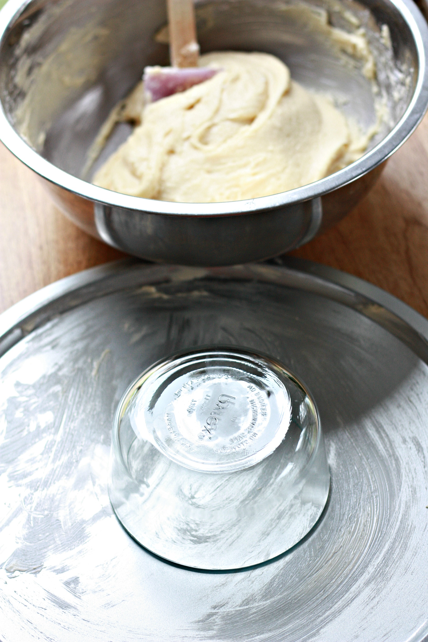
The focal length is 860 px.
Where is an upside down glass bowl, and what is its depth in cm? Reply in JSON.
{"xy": [217, 458], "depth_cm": 40.2}
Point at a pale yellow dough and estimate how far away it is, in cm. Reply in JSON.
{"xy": [232, 138], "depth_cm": 54.3}
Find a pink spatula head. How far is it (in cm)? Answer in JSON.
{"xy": [172, 80], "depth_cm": 57.0}
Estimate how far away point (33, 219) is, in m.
0.539
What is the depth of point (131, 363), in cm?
46.3
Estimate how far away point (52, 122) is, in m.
0.568
